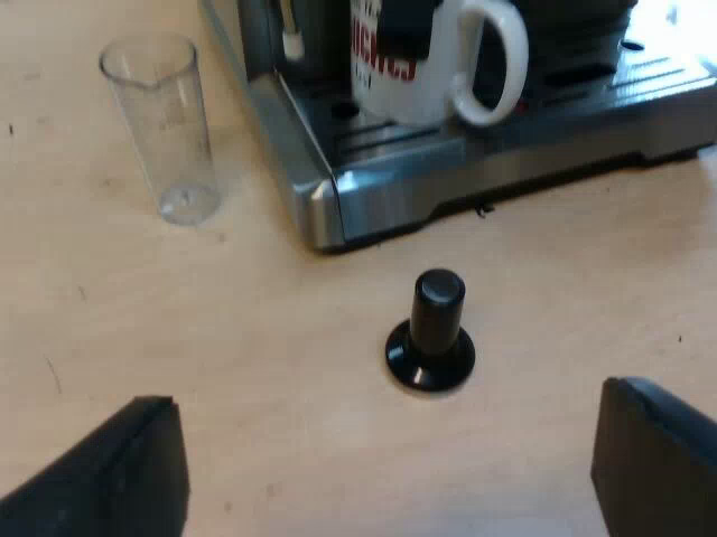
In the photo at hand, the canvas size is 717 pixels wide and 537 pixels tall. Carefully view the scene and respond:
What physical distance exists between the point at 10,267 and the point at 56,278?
0.031m

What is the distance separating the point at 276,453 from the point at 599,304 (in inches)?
8.29

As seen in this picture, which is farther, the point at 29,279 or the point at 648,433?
the point at 29,279

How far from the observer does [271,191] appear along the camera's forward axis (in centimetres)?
46.6

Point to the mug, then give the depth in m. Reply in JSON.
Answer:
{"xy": [409, 72], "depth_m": 0.395}

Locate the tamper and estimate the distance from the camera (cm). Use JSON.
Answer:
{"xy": [431, 331], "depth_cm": 33.8}

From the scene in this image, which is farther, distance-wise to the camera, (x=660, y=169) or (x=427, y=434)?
(x=660, y=169)

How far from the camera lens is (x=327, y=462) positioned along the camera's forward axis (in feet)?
1.118

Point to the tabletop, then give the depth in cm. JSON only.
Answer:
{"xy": [223, 336], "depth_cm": 38.8}

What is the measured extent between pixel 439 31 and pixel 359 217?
0.371 ft

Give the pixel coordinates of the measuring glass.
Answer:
(163,123)

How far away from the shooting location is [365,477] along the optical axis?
1.104 ft

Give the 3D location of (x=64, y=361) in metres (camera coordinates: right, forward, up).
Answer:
(-0.166, 0.375, -0.042)

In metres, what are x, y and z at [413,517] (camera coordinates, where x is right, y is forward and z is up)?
(0.022, 0.324, -0.110)

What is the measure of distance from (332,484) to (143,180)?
0.257 metres

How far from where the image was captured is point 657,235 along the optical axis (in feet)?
1.472

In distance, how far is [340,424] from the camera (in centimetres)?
35.4

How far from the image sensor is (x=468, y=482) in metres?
0.336

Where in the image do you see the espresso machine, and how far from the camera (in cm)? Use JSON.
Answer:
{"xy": [448, 185], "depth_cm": 41.9}

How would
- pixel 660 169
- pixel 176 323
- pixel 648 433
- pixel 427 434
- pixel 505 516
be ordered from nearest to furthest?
pixel 648 433 → pixel 505 516 → pixel 427 434 → pixel 176 323 → pixel 660 169

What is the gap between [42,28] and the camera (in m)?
0.591

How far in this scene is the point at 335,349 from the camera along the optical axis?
15.13 inches
